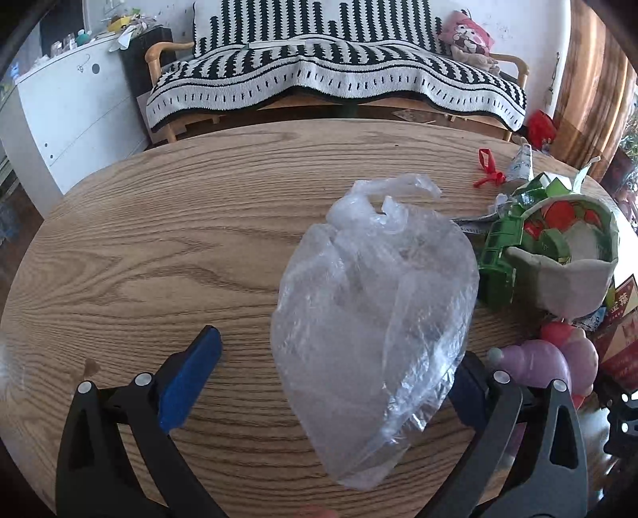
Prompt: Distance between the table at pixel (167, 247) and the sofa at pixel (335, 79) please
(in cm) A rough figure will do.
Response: 81 centimetres

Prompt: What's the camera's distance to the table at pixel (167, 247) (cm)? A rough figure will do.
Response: 15 centimetres

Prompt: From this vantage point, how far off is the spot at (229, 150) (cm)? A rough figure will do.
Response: 23 centimetres

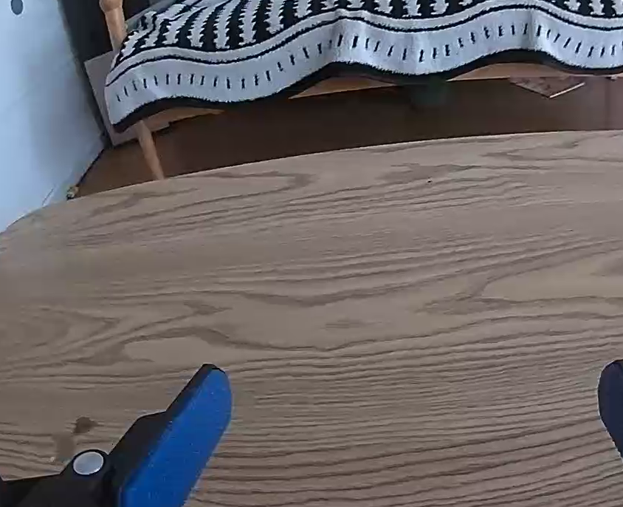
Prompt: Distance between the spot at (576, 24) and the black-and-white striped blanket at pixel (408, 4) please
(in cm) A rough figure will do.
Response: 39 centimetres

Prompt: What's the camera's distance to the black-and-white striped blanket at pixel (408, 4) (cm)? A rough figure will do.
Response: 88 centimetres

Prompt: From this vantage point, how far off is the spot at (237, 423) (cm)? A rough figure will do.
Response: 24 centimetres

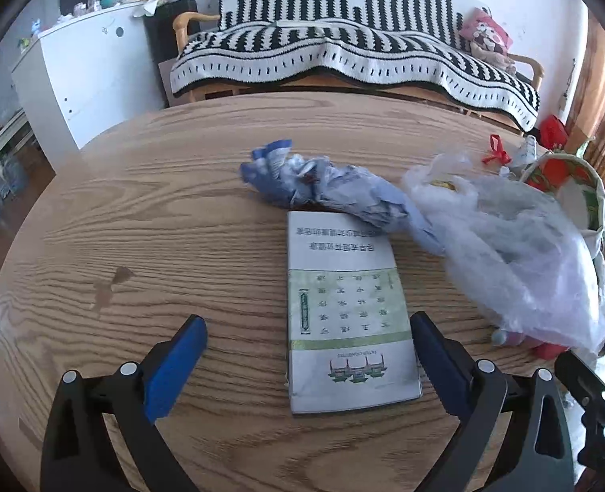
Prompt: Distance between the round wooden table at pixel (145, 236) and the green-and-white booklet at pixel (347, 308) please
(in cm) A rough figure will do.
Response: 15 centimetres

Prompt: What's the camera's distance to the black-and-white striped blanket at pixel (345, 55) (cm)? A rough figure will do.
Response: 66 centimetres

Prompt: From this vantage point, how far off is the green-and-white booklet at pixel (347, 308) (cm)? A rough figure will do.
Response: 11 centimetres

